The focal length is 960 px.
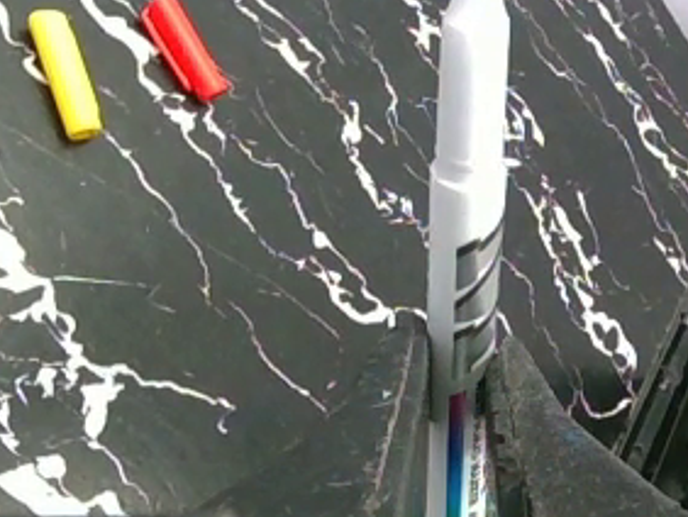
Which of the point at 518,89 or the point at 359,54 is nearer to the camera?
the point at 359,54

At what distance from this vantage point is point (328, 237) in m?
0.381

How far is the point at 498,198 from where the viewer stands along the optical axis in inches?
4.93

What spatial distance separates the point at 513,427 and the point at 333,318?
0.269 meters

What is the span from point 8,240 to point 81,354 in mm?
41

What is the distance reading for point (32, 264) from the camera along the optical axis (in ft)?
0.996

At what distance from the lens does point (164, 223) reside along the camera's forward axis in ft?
1.106

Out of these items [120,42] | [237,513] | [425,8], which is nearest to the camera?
[237,513]

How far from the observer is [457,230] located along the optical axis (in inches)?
4.96

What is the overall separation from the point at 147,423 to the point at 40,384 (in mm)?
35

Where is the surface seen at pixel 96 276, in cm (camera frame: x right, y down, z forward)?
(-7.7, 0.6, 31.5)

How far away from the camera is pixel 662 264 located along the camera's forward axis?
532 mm

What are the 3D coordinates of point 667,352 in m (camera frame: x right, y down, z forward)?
(0.176, 0.051, 0.506)

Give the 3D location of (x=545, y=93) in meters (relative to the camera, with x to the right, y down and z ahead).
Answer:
(0.110, -0.089, 0.511)

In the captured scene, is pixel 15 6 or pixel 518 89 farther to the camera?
pixel 518 89

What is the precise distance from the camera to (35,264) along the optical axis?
30.4 centimetres

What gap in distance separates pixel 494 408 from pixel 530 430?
1.9cm

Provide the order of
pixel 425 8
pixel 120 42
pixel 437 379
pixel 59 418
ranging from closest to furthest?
1. pixel 437 379
2. pixel 59 418
3. pixel 120 42
4. pixel 425 8

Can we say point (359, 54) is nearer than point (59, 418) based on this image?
No

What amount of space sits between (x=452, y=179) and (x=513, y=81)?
0.389 m

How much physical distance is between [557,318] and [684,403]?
9.5 centimetres

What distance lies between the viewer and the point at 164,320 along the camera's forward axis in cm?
32.5

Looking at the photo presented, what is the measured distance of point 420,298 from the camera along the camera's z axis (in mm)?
403
